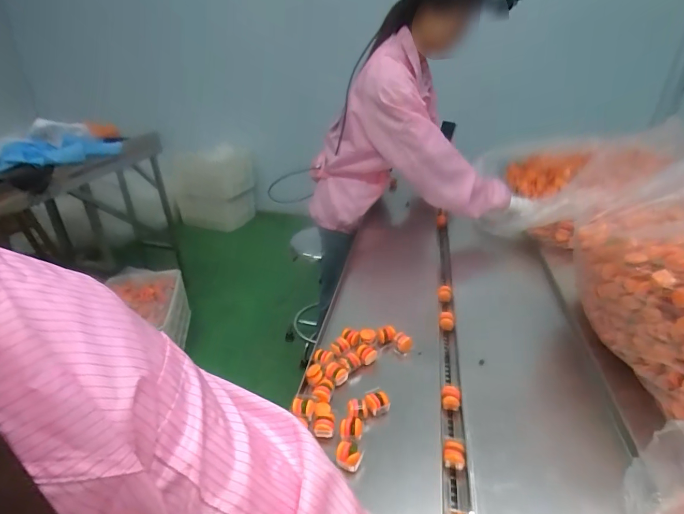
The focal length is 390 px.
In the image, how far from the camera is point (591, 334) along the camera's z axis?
0.73 metres

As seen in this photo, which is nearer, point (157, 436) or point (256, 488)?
point (157, 436)

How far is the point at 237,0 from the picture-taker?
3.153 feet

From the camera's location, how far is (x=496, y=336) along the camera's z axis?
1.27 metres

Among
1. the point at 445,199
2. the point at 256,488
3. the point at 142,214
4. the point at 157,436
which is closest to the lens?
the point at 157,436

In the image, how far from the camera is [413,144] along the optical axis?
1041mm

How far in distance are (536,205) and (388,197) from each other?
54.9 cm

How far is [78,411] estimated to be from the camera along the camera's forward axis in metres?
0.18

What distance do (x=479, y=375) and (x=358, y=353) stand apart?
0.77 meters

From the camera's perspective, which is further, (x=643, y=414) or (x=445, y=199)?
(x=445, y=199)

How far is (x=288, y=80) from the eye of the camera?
100.9 centimetres

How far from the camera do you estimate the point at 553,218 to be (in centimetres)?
96.5

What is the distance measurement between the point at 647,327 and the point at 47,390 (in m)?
0.70

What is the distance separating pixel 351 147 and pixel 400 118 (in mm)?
256

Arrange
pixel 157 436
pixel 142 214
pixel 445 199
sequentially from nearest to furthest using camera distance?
1. pixel 157 436
2. pixel 445 199
3. pixel 142 214

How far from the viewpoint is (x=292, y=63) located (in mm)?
917

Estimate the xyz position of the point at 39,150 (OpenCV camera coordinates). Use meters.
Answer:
(-1.146, -0.403, 1.475)

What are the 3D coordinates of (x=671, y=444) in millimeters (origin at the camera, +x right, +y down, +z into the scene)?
(429, 244, 506)

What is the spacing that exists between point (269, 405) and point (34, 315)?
0.552ft

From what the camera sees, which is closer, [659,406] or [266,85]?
[659,406]

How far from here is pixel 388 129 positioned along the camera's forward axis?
110.9 cm

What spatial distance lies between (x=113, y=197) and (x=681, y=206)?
7.795ft

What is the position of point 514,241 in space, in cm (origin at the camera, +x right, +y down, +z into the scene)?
(47.1, -4.2, 106.6)
